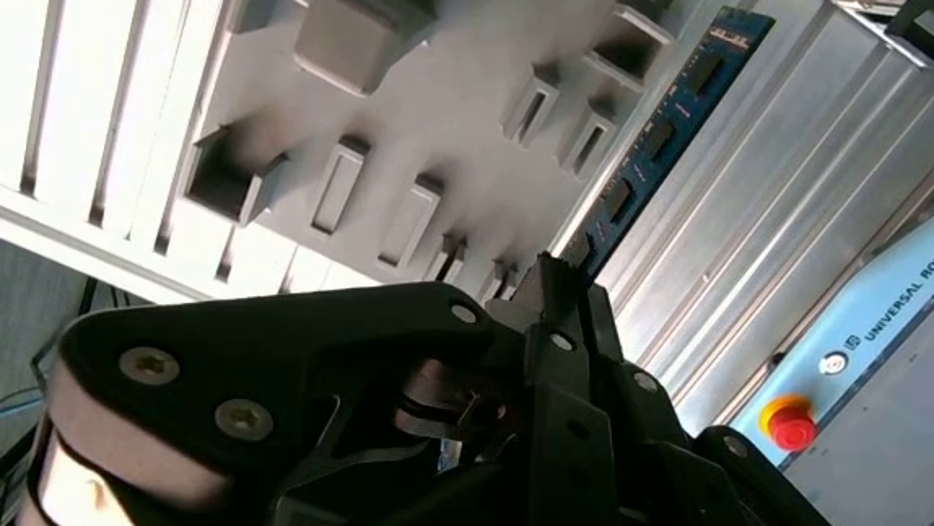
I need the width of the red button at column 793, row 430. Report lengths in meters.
~0.030 m
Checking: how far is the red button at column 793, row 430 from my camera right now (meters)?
~0.418 m
